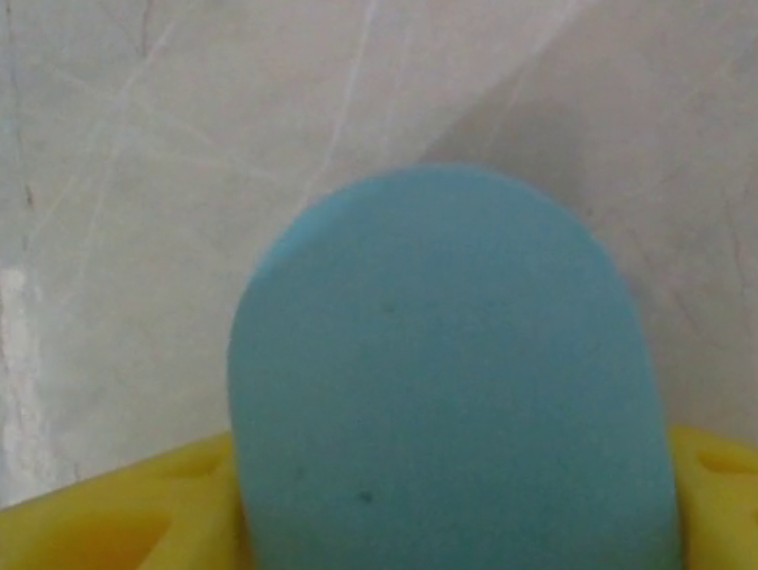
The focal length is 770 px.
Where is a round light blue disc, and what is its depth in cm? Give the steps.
Position in the image: (453, 467)
Endpoints: (234, 431), (656, 393)
Span in pixels = sqrt((656 - 234)^2 + (431 - 393)^2) = 424 px
Real span: about 3.9 cm
Distance from the camera = focal length * real span / span in pixels = 770 * 3.9 / 424 = 7.1 cm
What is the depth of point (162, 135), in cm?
9.6
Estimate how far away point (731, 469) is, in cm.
7.9
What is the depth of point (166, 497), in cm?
7.3
